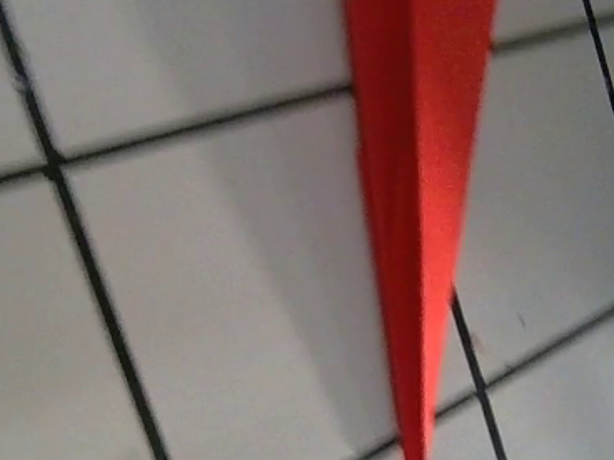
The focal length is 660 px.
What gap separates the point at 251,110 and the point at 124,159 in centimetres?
3.7

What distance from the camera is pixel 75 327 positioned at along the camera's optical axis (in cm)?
14.8

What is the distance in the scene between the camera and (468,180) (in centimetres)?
21.1

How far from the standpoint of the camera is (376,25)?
7.72 inches

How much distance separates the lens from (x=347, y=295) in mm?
185

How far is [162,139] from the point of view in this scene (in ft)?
0.54

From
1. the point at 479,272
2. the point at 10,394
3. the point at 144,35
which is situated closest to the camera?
the point at 10,394

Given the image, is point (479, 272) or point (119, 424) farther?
point (479, 272)

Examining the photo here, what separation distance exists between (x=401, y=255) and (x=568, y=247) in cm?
7.6

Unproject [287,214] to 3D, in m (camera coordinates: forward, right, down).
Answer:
(0.179, -0.005, -0.004)

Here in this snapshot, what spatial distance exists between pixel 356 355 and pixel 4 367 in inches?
3.63

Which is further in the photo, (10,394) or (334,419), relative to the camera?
(334,419)

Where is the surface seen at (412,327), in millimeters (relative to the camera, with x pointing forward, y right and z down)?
(188, 30, 28)

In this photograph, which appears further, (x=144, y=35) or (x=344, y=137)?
(x=344, y=137)

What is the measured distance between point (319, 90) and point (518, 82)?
0.08 m

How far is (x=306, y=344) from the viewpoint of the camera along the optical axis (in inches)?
6.98

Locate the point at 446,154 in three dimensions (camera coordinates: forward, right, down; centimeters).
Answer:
(20.0, 4.1, -2.2)

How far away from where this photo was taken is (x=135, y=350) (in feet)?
0.51

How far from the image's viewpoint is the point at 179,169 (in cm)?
16.5

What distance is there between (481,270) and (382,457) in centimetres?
6.7

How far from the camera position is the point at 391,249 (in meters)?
0.19

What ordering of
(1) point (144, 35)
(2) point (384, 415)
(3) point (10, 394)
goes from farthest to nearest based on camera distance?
1. (2) point (384, 415)
2. (1) point (144, 35)
3. (3) point (10, 394)

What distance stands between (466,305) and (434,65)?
73mm
